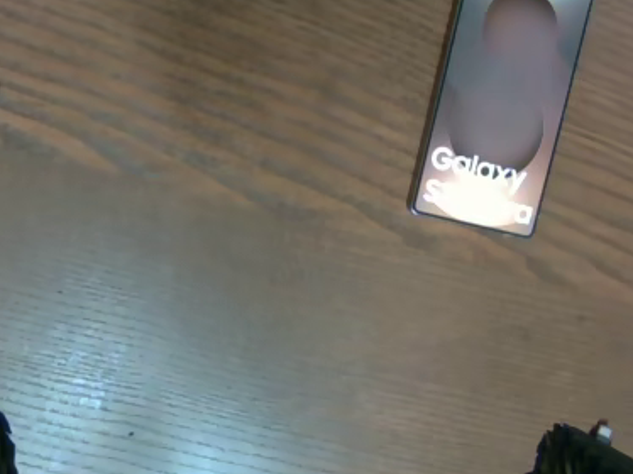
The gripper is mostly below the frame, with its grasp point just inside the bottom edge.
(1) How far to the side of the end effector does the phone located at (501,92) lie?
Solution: Probably 0.13 metres to the right.
